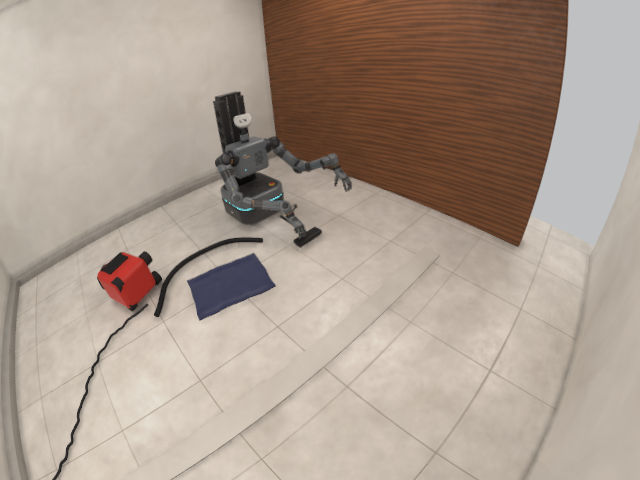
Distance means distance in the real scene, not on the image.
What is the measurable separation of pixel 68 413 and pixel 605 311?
280.9 cm

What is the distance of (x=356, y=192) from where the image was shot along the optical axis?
8.730 ft

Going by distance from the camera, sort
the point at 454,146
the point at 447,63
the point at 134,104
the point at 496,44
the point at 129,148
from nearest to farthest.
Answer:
1. the point at 496,44
2. the point at 447,63
3. the point at 454,146
4. the point at 134,104
5. the point at 129,148

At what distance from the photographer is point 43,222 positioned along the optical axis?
1.928m

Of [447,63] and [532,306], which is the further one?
[447,63]

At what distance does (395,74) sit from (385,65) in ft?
0.375

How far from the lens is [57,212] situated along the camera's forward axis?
201.2 centimetres

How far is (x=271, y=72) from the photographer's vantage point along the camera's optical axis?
117.83 inches

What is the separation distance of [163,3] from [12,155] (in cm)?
190.5

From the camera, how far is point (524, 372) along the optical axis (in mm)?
1147

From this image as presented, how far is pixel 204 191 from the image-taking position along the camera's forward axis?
2.905 m

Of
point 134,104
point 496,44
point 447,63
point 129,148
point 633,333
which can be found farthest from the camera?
point 129,148

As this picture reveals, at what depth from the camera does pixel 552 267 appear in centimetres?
169.8

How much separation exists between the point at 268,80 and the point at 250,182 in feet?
4.997

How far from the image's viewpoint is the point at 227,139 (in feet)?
6.903

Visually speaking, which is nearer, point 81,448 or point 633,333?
point 633,333

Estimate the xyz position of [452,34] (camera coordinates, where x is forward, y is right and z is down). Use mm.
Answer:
(1518, 875, -1357)

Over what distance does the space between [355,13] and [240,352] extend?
2.542 m

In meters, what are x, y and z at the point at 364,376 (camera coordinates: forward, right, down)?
(1.269, 0.204, 0.627)

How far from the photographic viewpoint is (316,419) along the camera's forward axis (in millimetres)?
1113

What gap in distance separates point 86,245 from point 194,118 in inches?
65.50

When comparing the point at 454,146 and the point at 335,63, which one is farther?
the point at 335,63

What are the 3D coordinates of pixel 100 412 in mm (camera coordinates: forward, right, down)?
(1060, -1122, 882)
